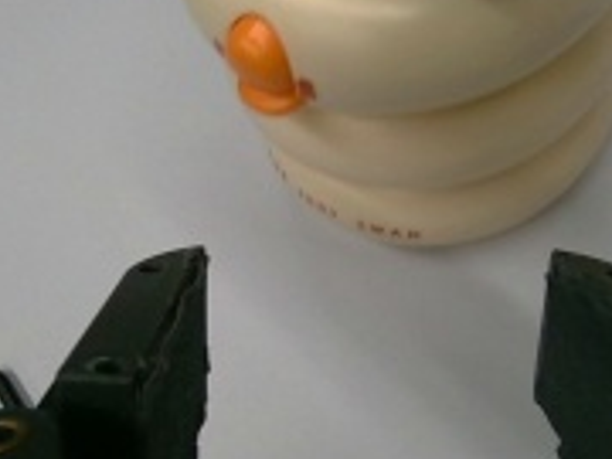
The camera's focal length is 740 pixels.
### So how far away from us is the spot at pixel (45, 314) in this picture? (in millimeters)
About 243 millimeters.

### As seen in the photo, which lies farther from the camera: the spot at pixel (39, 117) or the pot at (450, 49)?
It would be the spot at pixel (39, 117).

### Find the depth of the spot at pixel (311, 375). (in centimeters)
20.9 centimeters.

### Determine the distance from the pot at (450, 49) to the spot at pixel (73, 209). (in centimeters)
~16.4 centimeters

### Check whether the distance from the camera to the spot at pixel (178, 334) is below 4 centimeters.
no

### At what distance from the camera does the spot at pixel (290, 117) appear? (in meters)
The spot at pixel (290, 117) sits about 0.171 meters away.

